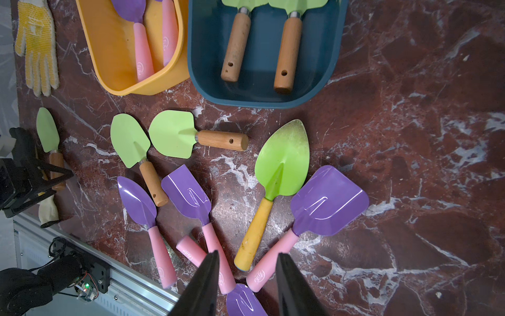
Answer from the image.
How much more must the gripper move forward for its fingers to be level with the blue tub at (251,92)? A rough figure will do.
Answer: approx. 21 centimeters
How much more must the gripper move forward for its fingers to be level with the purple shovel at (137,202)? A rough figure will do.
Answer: approx. 21 centimeters
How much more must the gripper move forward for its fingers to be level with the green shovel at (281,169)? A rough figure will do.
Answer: approx. 16 centimeters
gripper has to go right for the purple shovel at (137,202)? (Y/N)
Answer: N
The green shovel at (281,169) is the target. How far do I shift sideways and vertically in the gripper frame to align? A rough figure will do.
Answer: 5 centimeters to the right, then 4 centimeters down
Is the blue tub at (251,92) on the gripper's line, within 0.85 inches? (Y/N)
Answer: N
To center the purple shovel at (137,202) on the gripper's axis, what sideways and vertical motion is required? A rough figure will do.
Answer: 22 centimeters to the left, then 14 centimeters down
